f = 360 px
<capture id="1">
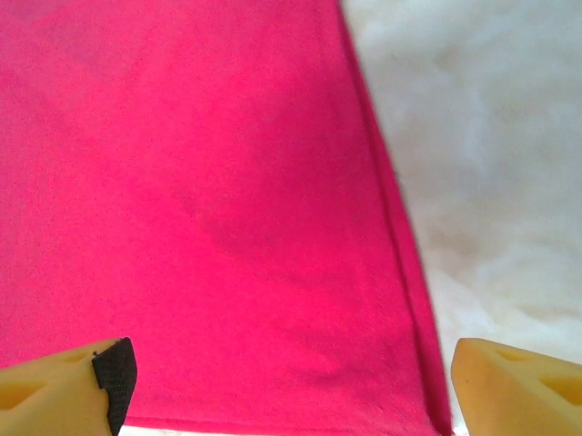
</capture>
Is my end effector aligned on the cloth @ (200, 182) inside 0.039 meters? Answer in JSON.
{"estimate": false}

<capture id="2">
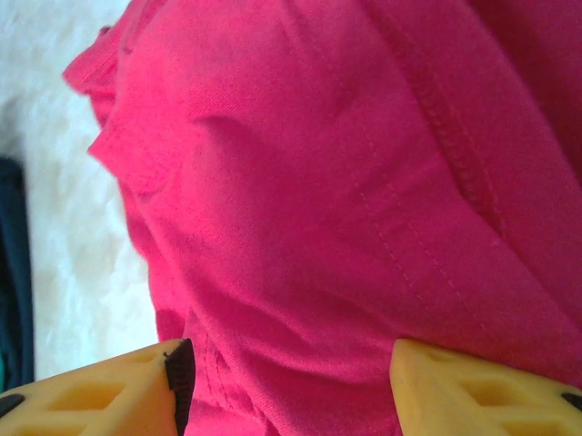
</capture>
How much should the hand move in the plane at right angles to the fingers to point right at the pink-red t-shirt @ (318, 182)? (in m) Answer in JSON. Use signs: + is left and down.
{"left_m": -0.007, "down_m": -0.041}

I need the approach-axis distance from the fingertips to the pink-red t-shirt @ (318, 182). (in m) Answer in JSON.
{"estimate_m": 0.022}

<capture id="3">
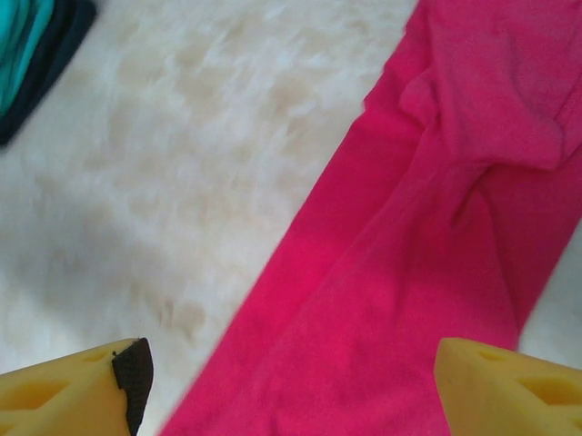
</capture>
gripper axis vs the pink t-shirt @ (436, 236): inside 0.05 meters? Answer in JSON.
{"estimate": false}

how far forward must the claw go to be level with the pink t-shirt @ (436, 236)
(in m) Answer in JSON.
{"estimate_m": 0.137}

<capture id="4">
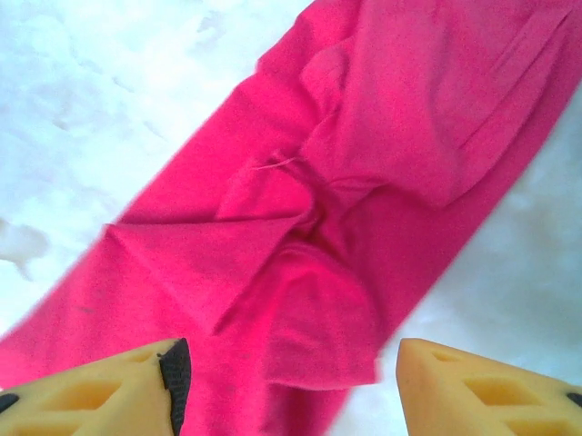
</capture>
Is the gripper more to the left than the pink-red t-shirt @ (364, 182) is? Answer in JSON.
{"estimate": true}

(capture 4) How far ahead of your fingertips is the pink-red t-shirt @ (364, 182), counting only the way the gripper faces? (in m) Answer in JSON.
{"estimate_m": 0.125}

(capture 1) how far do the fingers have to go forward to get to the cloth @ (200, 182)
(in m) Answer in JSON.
{"estimate_m": 0.138}

